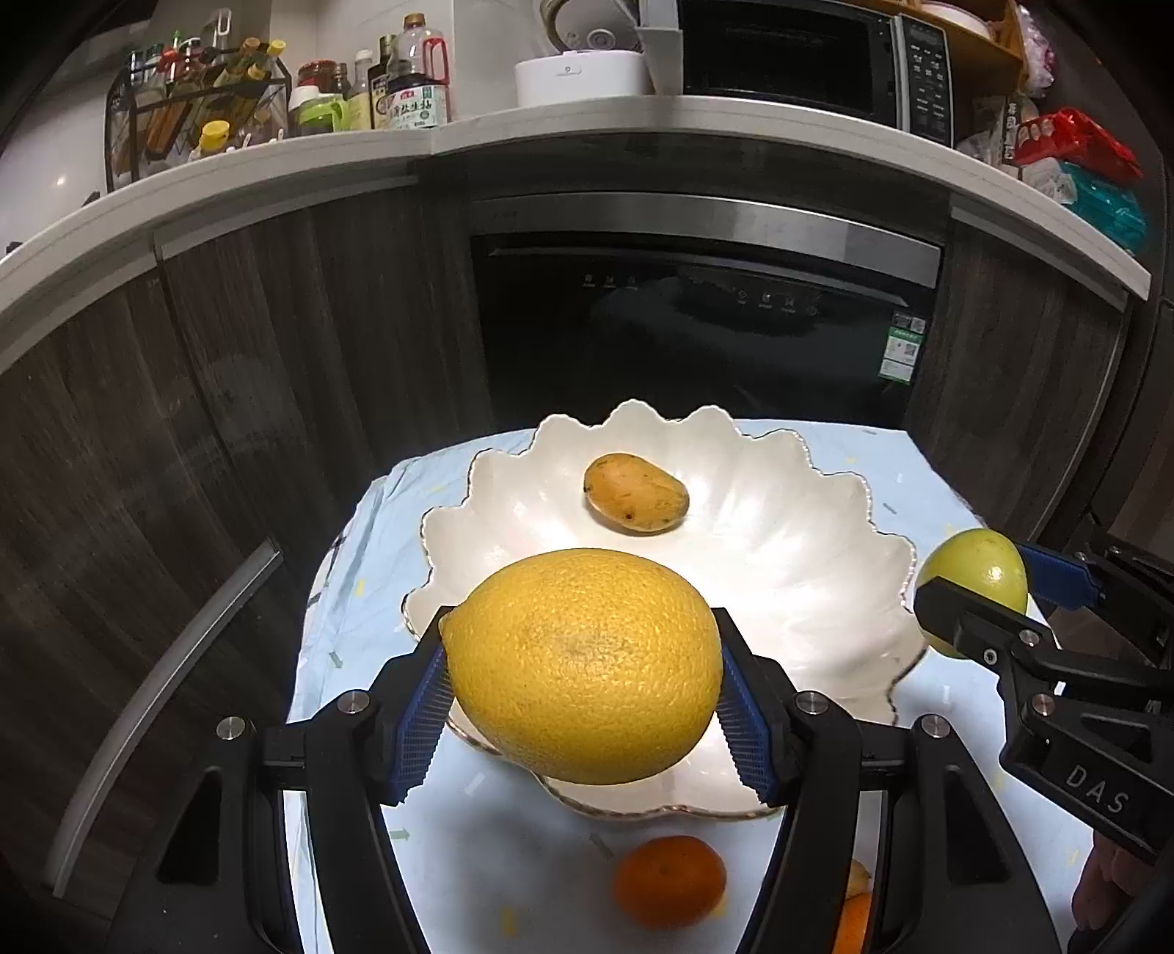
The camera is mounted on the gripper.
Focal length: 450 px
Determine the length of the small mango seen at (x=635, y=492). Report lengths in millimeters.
76 millimeters

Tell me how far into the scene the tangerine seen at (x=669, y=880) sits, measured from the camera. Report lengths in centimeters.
12.7 centimeters

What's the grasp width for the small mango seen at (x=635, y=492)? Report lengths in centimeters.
5.1 centimeters

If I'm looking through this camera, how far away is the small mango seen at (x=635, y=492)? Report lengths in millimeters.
298 millimeters

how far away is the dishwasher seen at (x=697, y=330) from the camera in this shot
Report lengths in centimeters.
50.1 centimeters

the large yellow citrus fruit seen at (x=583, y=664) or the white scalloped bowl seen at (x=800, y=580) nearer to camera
The large yellow citrus fruit

